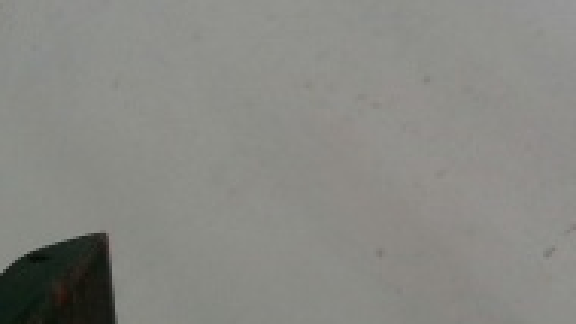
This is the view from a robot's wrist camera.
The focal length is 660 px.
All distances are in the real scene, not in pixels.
[INFO] Euclidean the point at (140, 168)–the point at (177, 180): 0.02 m
[INFO] distance camera to the point at (559, 83): 0.26 m
[INFO] closest between the point at (77, 40) and the point at (544, 68): The point at (544, 68)
[INFO] the point at (177, 180) observed depth: 0.29 m
